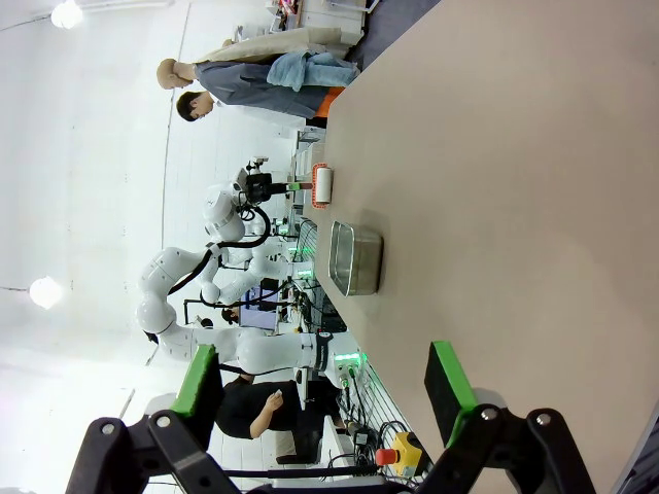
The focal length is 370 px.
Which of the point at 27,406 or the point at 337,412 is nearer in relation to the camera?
the point at 337,412

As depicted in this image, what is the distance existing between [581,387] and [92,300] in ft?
17.94

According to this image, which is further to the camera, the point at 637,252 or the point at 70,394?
the point at 70,394

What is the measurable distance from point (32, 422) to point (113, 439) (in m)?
3.79

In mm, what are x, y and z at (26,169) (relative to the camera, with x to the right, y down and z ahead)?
(-4193, -1155, 3799)

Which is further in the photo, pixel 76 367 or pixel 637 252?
pixel 76 367

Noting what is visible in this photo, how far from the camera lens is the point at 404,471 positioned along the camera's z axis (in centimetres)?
68.1

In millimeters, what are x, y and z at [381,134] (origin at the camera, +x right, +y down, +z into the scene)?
(94, -223, 674)

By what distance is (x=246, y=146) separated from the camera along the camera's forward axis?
15.456 feet

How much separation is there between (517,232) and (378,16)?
414.8 cm

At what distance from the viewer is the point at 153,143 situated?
170.95 inches

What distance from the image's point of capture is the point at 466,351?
1.207 ft

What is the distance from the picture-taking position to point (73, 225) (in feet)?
13.67

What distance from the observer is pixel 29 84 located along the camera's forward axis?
3.59 m

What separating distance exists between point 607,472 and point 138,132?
5188 mm

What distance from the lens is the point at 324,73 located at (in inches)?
64.92

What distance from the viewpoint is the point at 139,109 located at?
4.20 m

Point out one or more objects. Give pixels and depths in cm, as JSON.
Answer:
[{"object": "table", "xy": [494, 154], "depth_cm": 33.9}, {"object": "pan", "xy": [355, 258], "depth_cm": 61.4}]
